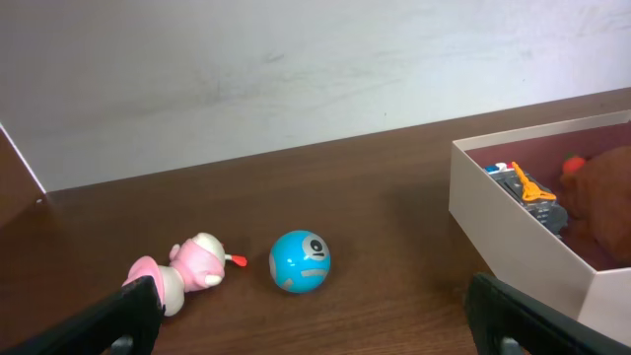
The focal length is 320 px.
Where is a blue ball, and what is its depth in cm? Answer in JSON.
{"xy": [299, 255], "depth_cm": 28.8}
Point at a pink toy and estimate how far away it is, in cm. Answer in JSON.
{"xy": [193, 272], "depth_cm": 32.0}
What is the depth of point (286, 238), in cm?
30.4
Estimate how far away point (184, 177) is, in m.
0.606
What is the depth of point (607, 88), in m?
0.611
